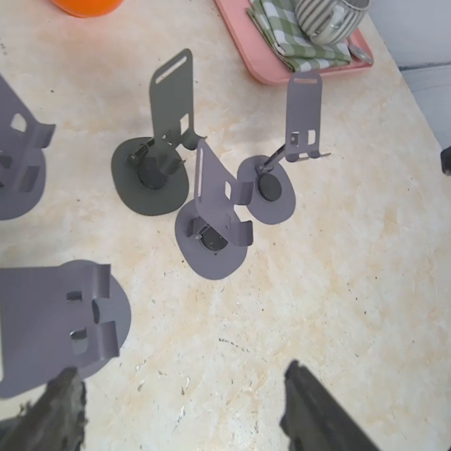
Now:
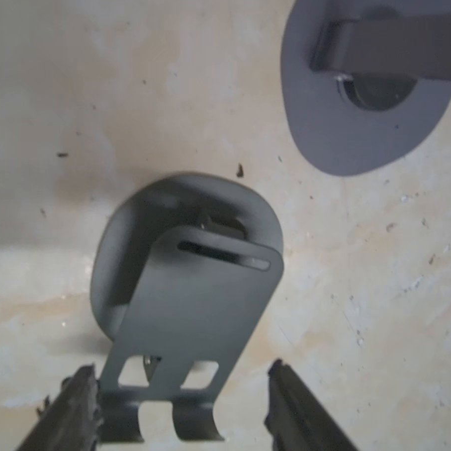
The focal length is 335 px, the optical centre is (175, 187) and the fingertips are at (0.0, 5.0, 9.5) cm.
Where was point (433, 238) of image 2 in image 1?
[174, 378]
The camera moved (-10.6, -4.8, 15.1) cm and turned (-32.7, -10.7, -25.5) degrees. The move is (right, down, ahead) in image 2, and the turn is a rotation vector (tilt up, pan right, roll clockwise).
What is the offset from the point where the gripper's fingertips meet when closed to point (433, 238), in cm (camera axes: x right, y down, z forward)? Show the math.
Same point in image 1: (174, 378)
Lens distortion: small
Corrected for the turn = (174, 378) rotated by (32.7, 10.7, 25.5) degrees = (200, 171)
Disparity in x = 200 - 433 = -233 px
Pixels from centre = 200 - 175 = 25 px
Depth = (focal length × move right - pixels from centre × move ahead) / disparity = (335 × (-10.6) - 25 × 15.1) / (-233) = (-3551 - 377.5) / (-233) = -3928.5 / (-233) = 16.9 cm
Right of the camera ≈ 13.0 cm
Down from the camera ≈ 2.4 cm
From the fingertips = (right, down, depth) - fingertips = (13.0, 2.4, 16.9) - (0.0, 5.0, 9.5) = (13.0, -2.6, 7.4) cm
Between the fingers? no
